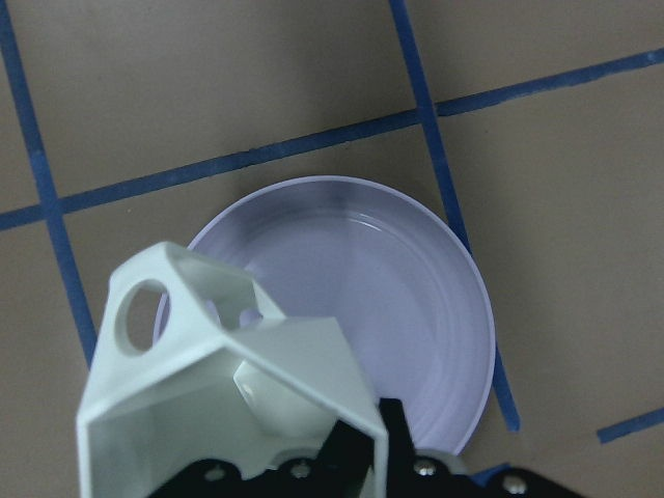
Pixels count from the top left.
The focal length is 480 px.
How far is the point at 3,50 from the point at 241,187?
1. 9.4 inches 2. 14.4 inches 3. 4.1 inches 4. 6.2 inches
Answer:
4.
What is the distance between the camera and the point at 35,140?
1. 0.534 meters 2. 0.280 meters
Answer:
2.
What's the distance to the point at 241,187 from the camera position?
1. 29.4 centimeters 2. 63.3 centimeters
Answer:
1.
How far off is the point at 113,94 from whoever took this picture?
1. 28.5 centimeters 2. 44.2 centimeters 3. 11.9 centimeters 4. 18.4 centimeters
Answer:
1.
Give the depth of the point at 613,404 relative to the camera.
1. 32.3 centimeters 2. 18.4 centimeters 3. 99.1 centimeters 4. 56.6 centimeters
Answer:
1.
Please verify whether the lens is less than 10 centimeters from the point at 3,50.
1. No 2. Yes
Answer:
1.
